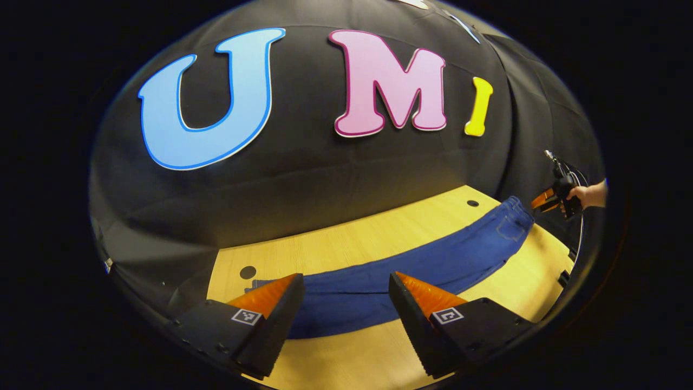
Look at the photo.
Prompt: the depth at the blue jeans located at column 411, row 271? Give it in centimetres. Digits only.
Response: 36.5

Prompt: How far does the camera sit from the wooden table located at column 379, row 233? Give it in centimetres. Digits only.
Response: 50.5

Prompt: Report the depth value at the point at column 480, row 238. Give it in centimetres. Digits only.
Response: 40.3

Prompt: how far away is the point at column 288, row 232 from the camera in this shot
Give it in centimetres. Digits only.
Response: 49.6

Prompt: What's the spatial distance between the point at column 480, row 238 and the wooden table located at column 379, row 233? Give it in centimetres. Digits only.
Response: 33.1

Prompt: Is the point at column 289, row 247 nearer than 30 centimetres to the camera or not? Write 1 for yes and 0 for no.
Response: 0

